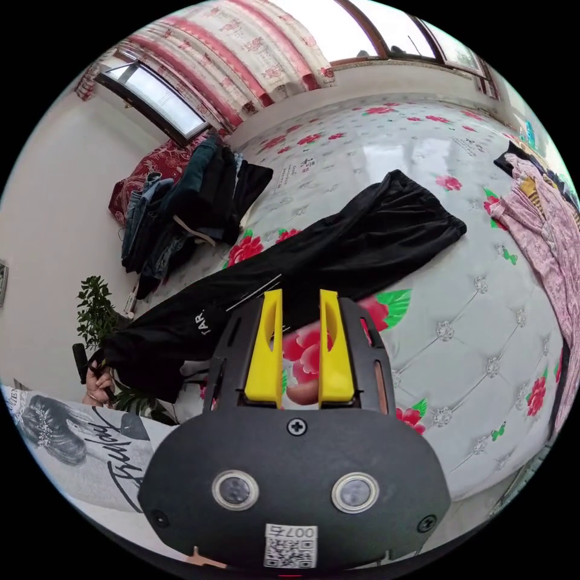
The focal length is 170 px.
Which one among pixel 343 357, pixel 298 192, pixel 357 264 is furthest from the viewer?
pixel 298 192

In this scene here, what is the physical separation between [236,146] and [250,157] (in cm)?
52.7

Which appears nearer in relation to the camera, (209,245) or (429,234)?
(429,234)

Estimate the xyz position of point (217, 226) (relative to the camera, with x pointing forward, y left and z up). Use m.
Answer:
(0.477, 0.232, 0.215)

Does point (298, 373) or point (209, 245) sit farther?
point (209, 245)

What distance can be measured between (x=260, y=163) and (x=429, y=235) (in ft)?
3.037

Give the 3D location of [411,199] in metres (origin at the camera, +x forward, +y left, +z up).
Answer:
(0.270, -0.255, 0.204)

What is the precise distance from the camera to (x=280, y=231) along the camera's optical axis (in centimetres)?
44.0

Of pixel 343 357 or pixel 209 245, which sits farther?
pixel 209 245

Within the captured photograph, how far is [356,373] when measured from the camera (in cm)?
6.5

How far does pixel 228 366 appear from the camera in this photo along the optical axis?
6.9cm

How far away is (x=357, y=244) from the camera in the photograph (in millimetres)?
298

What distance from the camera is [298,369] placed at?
277 millimetres

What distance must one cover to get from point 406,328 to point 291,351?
0.198 metres

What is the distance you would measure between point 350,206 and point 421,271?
20.8 centimetres

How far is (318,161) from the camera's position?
1.686 feet

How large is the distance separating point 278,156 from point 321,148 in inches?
10.50

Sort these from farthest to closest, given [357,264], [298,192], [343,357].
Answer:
1. [298,192]
2. [357,264]
3. [343,357]

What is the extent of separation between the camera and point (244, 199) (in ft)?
1.633

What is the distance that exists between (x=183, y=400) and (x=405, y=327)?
0.568 meters

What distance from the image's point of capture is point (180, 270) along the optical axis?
669mm

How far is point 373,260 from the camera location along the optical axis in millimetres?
276

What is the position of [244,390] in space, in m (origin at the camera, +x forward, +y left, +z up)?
(0.061, 0.019, -0.038)
